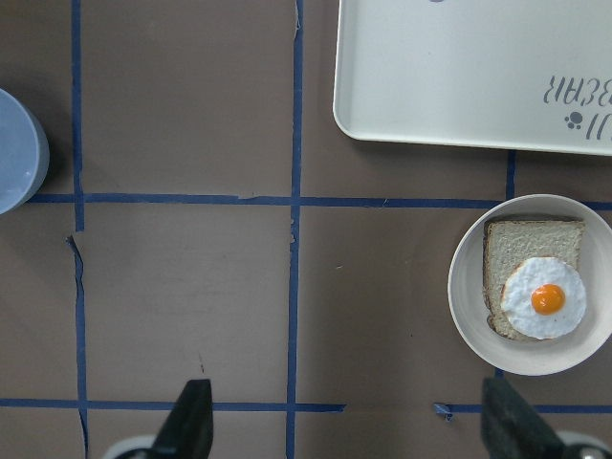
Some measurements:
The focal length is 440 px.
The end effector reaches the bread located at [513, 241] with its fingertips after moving 20.6 centimetres right, 1.0 centimetres up and 32.4 centimetres forward.
